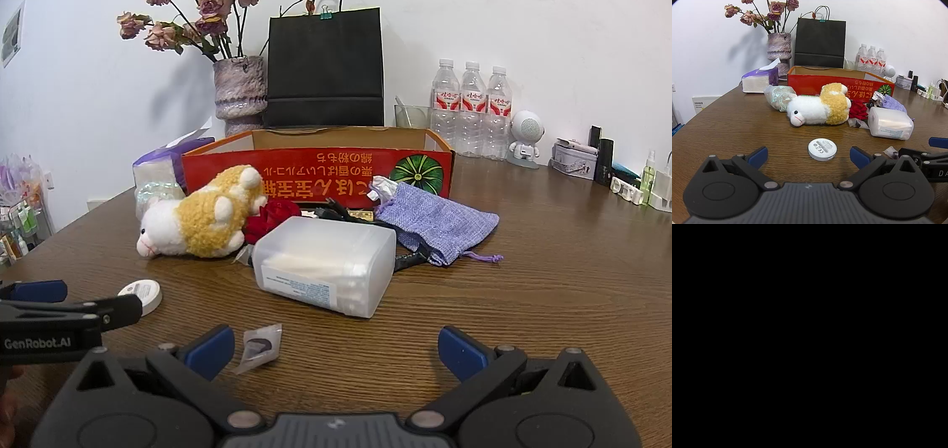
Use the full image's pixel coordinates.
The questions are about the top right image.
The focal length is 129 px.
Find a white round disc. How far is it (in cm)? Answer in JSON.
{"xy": [822, 149], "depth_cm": 17.6}
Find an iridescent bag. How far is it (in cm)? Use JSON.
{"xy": [779, 96], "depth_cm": 26.3}
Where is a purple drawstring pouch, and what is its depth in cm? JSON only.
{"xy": [894, 103], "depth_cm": 29.7}
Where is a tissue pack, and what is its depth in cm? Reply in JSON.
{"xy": [760, 80], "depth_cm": 38.2}
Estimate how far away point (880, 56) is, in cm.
65.4
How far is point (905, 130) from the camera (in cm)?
19.1
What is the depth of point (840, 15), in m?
0.58
